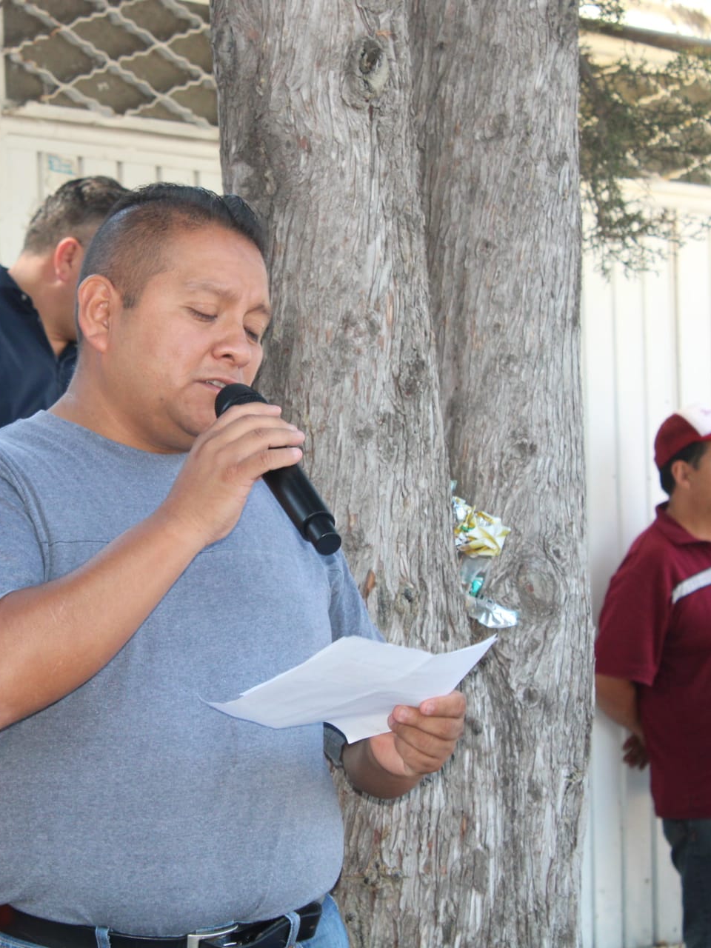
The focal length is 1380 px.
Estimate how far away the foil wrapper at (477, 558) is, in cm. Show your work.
Edges: (479, 510), (491, 628)
Actual size ≈ 21.5 cm
Size in pixels = √((491 − 479)² + (628 − 510)²) = 119 px
Depth = focal length × actual size / size in pixels = 1380 × 21.5 / 119 = 249.3 cm
